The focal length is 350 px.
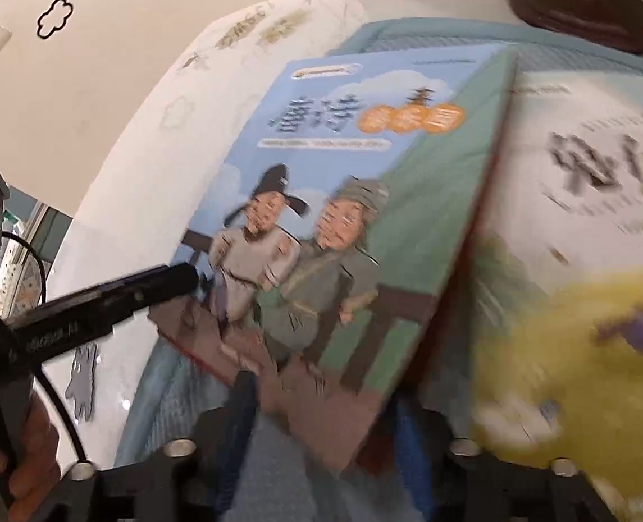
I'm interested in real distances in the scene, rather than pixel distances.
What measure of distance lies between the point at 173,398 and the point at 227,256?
0.288 ft

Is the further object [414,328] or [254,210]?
[254,210]

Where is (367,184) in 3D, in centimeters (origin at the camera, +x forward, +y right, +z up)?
(14.9, 2.0, 3.4)

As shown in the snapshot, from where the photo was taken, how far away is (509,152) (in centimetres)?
13.2

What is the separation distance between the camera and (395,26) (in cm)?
22.1

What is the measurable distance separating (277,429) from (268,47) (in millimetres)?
361

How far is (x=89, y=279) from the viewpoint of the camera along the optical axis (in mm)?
317

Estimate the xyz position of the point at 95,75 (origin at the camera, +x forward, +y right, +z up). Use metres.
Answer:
(0.968, -0.839, 0.727)

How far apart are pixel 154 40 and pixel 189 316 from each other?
1421 millimetres

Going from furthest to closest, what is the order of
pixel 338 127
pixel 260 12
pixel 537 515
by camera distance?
pixel 260 12, pixel 338 127, pixel 537 515

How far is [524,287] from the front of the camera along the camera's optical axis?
0.110m

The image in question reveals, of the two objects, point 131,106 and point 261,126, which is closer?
point 261,126

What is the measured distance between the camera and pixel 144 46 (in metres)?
1.056

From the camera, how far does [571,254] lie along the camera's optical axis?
0.345ft

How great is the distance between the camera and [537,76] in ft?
0.459

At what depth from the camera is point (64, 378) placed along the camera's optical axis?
0.930 ft

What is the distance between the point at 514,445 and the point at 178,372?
0.173m

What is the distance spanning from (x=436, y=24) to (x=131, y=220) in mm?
317

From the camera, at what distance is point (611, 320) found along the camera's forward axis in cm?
8.9

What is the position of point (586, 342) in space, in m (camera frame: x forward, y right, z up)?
(0.091, 0.091, -0.025)

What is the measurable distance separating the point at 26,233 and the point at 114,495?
159.3cm

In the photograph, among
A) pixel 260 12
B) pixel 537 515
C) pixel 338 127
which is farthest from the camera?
pixel 260 12
